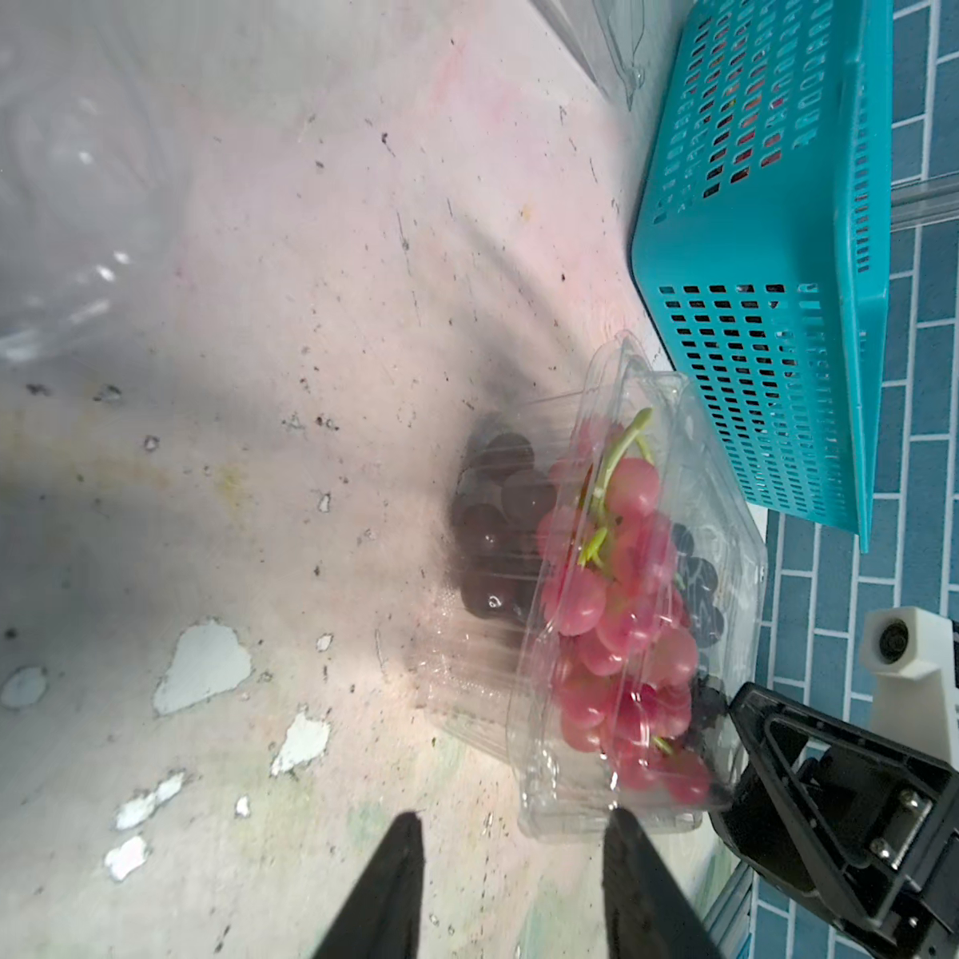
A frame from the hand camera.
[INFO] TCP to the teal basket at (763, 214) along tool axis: 8 inches.
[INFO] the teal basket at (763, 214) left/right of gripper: Right.
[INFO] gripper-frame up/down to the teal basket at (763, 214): 4 inches up.
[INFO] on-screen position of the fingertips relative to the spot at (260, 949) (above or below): Above.
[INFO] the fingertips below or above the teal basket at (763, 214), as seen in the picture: Below.
